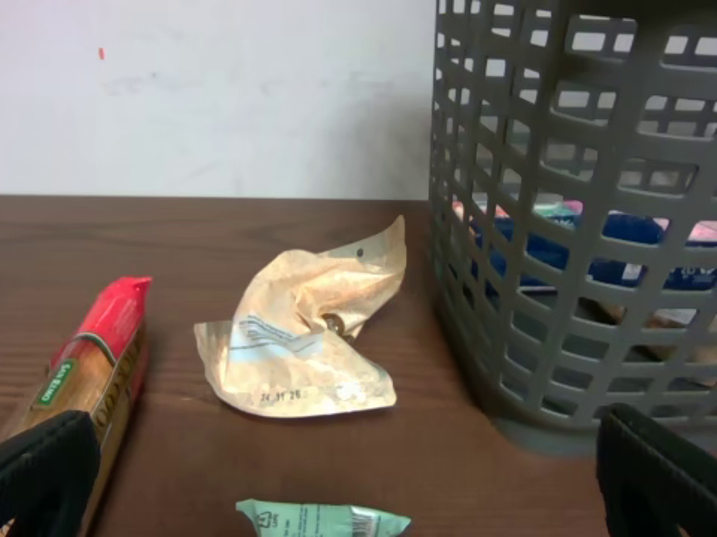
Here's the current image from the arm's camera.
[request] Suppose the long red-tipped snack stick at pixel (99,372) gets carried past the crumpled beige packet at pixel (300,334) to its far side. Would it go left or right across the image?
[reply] right
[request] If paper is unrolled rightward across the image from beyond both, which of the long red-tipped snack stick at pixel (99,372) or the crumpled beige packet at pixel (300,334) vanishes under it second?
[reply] the crumpled beige packet
